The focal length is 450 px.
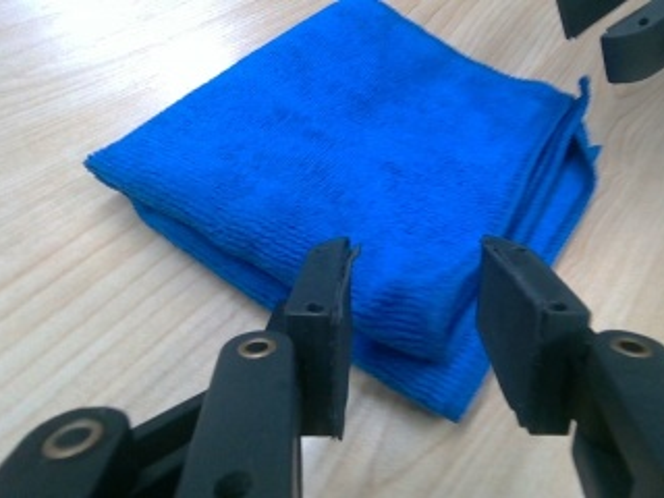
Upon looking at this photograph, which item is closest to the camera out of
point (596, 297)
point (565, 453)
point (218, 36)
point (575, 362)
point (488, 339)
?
point (575, 362)

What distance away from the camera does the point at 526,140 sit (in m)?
0.183

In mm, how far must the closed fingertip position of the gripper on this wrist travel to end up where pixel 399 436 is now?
50

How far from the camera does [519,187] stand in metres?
0.165

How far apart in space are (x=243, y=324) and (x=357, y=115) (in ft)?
0.318

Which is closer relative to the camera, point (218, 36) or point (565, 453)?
point (565, 453)

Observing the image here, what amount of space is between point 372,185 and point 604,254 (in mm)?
95

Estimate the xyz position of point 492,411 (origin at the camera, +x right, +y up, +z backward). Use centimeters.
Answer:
(4.8, -4.9, -13.2)

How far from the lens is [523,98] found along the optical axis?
19.8 cm

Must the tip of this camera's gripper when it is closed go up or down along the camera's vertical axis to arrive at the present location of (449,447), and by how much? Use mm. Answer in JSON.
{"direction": "down", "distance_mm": 50}

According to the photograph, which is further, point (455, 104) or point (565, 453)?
point (455, 104)

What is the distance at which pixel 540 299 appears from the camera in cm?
7.2

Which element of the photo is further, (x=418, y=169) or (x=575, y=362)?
(x=418, y=169)

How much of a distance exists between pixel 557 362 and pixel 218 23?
0.826 feet

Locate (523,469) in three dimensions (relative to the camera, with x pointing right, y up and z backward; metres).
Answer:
(0.055, -0.063, -0.124)

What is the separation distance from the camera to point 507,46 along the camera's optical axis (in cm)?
24.8

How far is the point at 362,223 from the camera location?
0.155 meters

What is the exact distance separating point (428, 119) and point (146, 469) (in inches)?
6.52

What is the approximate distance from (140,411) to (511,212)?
5.41 inches

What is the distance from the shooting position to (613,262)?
0.165 m

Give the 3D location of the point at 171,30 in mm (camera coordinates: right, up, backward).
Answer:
(-85, 117, -248)

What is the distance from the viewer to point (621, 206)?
0.595ft

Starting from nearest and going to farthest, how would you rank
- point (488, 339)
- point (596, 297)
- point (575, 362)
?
1. point (575, 362)
2. point (488, 339)
3. point (596, 297)

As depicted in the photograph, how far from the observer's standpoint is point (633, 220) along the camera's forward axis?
17.6cm

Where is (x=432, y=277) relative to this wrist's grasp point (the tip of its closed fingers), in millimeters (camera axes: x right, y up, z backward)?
(10, -1, -16)

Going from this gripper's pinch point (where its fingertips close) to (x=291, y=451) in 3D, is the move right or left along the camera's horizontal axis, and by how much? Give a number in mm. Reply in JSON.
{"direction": "left", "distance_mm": 24}

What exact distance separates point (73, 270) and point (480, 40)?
0.233 metres
